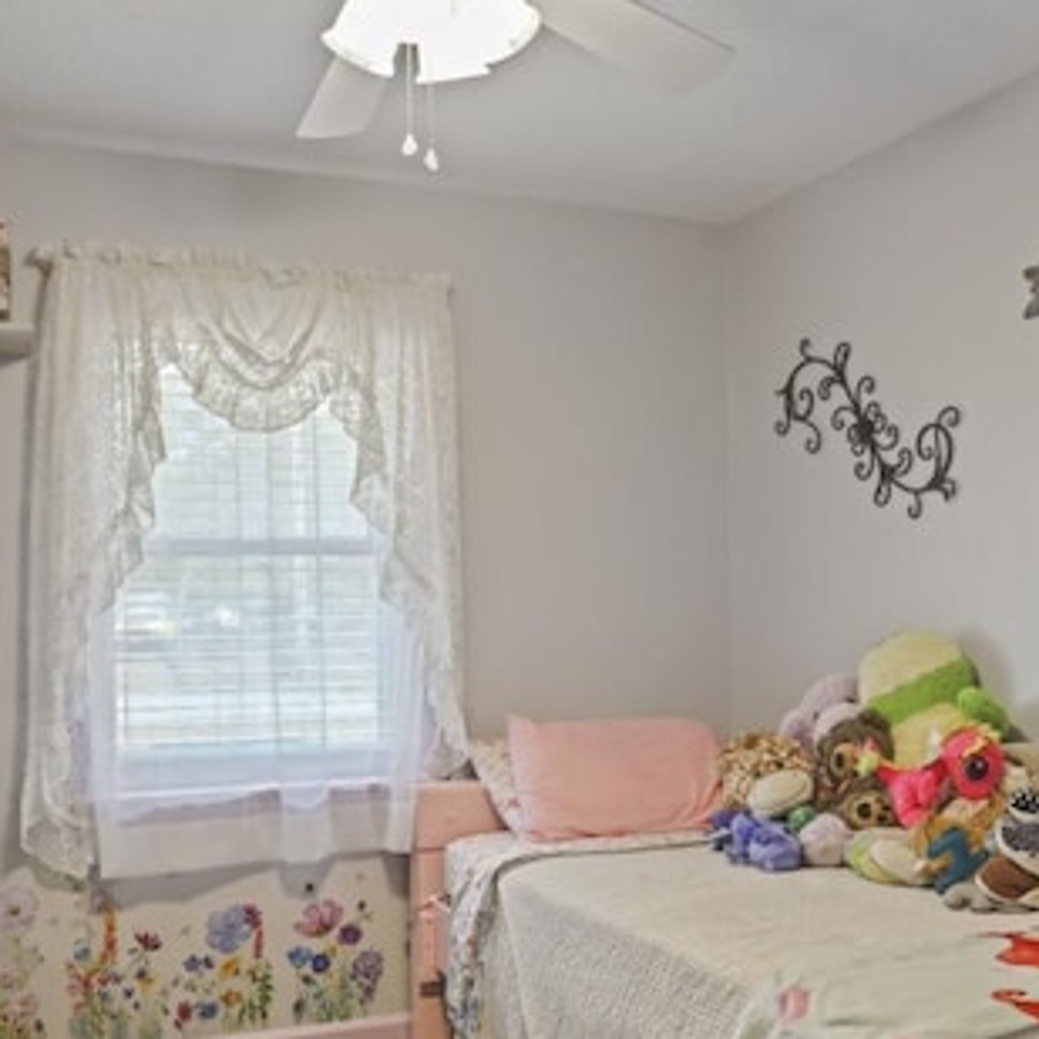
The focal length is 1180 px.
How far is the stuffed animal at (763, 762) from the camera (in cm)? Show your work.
Opposite edges: (719, 798), (810, 754)
Physical size ≈ 26.0 cm
Size in pixels = √((810 - 719)² + (798 - 754)²) = 101 px
Distance = focal length · physical size / size in pixels = 1180 · 26.0 / 101 = 303.8 cm
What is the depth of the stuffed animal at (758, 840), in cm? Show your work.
Opposite edges: (711, 831), (803, 852)
Physical size ≈ 22.0 cm
Size in pixels = √((803 - 711)² + (852 - 831)²) = 94 px
Distance = focal length · physical size / size in pixels = 1180 · 22.0 / 94 = 276.2 cm
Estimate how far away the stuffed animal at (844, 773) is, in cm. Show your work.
Opposite edges: (839, 720), (838, 809)
Physical size ≈ 21.8 cm
Size in pixels = √((839 - 838)² + (809 - 720)²) = 89 px
Distance = focal length · physical size / size in pixels = 1180 · 21.8 / 89 = 289.0 cm
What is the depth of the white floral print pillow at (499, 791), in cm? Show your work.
Opposite edges: (494, 738), (515, 833)
Physical size ≈ 27.0 cm
Size in pixels = √((515 - 494)² + (833 - 738)²) = 97 px
Distance = focal length · physical size / size in pixels = 1180 · 27.0 / 97 = 328.5 cm
